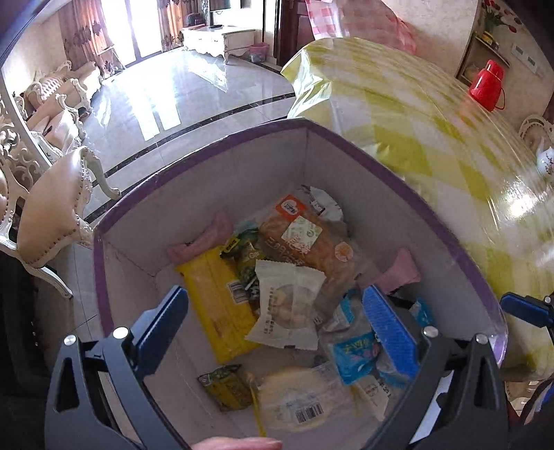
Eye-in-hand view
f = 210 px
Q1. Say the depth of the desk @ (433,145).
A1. roughly 7.4 inches

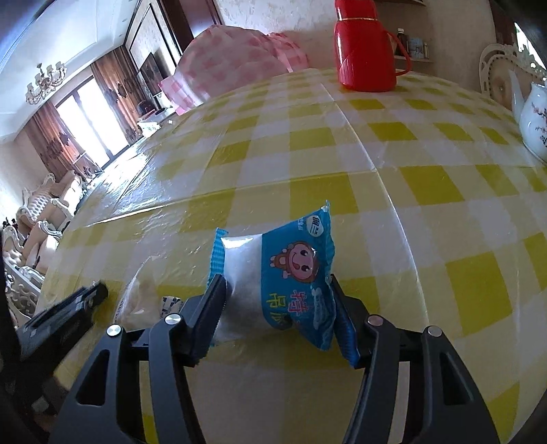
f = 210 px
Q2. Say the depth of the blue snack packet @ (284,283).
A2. roughly 3.8 inches

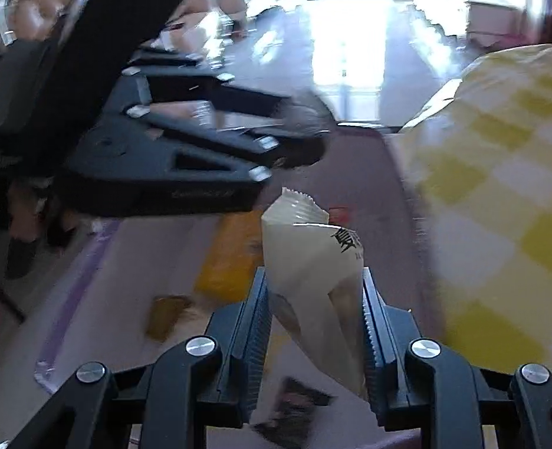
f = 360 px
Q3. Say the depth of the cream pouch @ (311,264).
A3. roughly 4.2 inches

